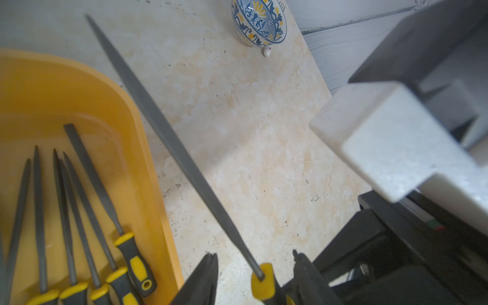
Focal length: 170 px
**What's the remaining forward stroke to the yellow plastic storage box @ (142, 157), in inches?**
2.7

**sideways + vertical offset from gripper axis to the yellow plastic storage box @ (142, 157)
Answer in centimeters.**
9.2 to the left, 2.3 up

